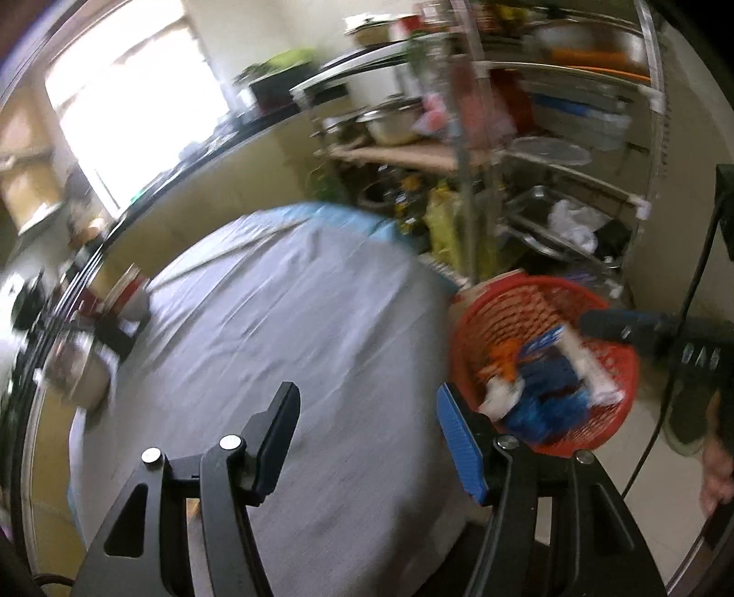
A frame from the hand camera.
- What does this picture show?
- A blurry, tilted view of a kitchen with a table under a grey cloth, a red basket of items, a metal rack of cookware and black gripper fingers in front.
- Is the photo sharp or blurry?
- Blurry, with motion blur
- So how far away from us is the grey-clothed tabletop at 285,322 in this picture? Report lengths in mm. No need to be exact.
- 348 millimeters
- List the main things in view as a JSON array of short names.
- ["cloth-covered table", "red basket", "metal shelving rack", "pots", "window", "black gripper fingers", "cable", "tiled floor"]
